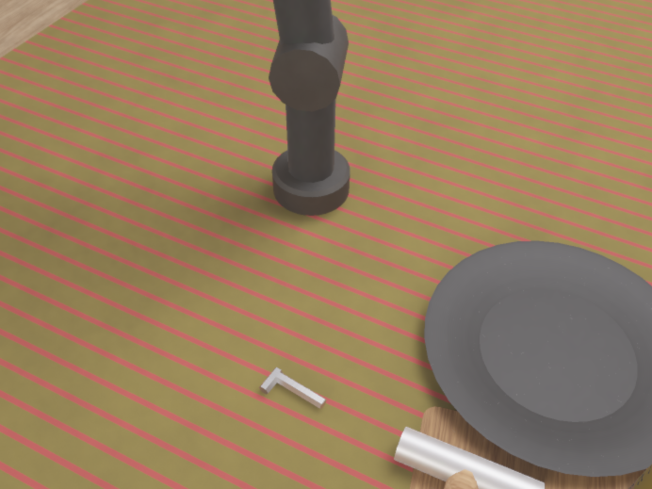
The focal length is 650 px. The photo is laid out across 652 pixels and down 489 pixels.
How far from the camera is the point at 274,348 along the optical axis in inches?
22.87

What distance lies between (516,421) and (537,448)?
2.7cm

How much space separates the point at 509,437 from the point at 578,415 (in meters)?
0.07

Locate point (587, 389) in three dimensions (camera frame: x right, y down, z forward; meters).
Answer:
(0.224, 0.124, 0.550)

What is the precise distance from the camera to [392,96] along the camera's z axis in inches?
32.83

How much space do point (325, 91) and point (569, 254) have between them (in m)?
0.29

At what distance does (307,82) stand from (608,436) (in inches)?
15.23

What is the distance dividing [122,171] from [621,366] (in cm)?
55.0

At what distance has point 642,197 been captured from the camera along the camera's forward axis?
715 mm

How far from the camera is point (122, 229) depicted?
675 millimetres

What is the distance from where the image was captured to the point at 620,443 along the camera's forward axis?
0.51 metres

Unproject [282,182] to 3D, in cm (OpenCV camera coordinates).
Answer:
(-4.5, -6.4, 67.4)

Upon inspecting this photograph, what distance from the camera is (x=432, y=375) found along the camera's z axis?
0.56 m

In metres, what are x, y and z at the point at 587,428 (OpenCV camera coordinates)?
(0.213, 0.150, 0.523)

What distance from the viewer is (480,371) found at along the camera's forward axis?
558mm

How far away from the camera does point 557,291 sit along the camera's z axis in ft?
2.03

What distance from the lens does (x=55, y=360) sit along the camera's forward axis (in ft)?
1.87

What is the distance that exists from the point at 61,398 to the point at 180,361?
0.10 meters
